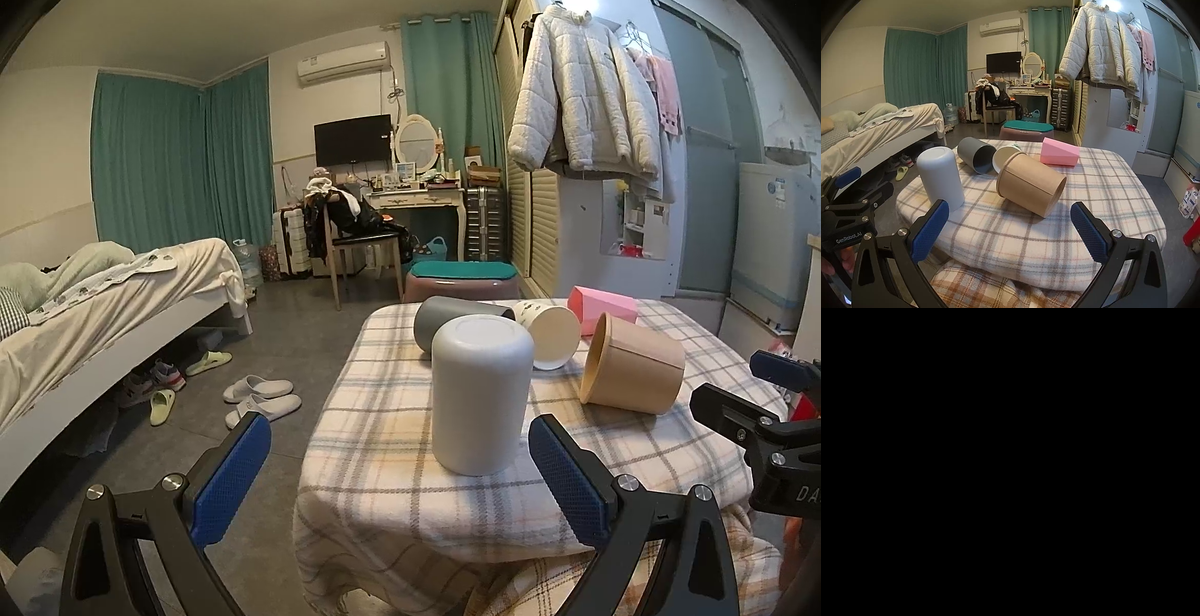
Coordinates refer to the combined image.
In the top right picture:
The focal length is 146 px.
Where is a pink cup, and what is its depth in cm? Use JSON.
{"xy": [1059, 151], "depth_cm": 34.5}
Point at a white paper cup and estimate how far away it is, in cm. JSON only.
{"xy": [1002, 155], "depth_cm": 31.5}
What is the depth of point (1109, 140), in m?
1.077
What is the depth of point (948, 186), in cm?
22.0
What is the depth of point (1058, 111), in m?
2.161
